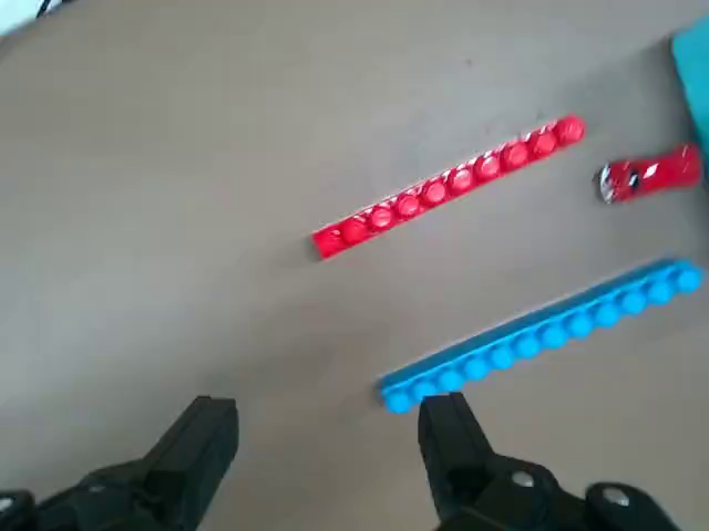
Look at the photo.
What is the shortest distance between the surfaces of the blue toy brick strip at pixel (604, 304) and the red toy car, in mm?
76
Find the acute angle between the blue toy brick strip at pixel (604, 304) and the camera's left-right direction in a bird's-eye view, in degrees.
24
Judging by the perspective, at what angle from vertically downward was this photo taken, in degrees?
8
